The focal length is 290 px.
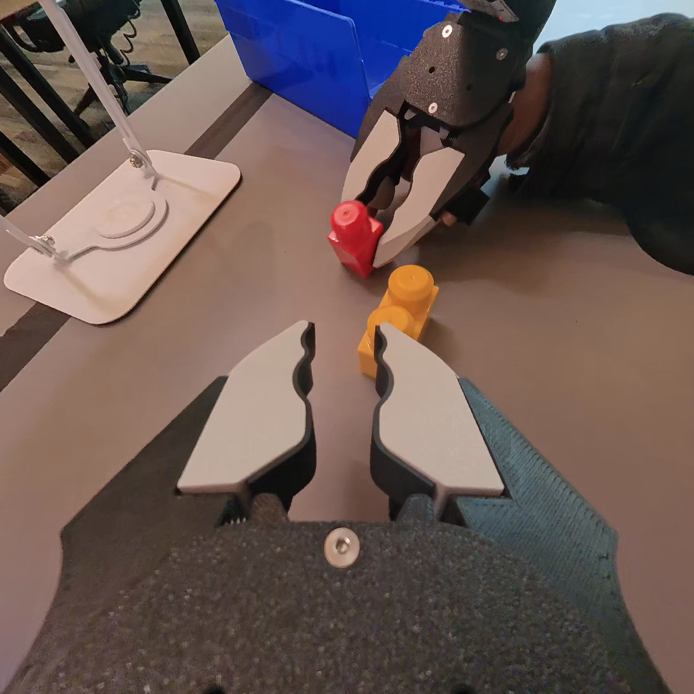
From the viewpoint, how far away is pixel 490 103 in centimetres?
17.3

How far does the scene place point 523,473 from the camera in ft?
0.216

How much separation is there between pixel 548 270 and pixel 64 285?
43.3cm

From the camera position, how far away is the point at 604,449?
0.174 m

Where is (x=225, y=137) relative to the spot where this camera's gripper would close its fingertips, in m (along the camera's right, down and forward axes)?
(-0.153, -0.256, 0.226)

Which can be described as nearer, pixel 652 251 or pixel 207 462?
pixel 207 462

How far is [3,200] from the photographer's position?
1.079 m

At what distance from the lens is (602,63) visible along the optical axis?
18.9cm

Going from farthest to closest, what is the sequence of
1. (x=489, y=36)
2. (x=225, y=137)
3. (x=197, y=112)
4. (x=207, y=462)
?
(x=197, y=112)
(x=225, y=137)
(x=489, y=36)
(x=207, y=462)

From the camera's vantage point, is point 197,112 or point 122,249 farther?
point 197,112

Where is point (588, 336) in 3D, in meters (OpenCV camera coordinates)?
(0.171, -0.008, 0.206)

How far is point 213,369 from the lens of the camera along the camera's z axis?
226 millimetres

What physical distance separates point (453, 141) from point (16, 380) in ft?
1.248

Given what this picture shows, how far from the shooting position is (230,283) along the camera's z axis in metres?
0.263

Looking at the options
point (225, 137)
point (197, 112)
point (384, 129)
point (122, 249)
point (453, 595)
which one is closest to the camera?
point (453, 595)

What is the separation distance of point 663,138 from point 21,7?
0.438m

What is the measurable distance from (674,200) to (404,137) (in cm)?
20.6

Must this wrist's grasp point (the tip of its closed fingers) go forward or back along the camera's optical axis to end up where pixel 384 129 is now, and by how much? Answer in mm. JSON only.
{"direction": "forward", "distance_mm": 67}

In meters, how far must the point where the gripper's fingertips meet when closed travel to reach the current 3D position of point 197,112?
0.458

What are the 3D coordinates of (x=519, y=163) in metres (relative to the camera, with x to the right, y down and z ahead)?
(0.142, -0.151, 0.239)

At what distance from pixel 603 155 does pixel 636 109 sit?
0.027 meters

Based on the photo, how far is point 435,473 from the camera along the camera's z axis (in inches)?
2.56

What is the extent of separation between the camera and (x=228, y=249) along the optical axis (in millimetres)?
282

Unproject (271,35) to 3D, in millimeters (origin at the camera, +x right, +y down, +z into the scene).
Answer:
(-84, -347, 324)

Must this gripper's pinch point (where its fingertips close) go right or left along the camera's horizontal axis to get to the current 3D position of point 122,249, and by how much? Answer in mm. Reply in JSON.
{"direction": "left", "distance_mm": 222}

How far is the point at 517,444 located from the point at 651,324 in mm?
221

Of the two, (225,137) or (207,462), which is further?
(225,137)
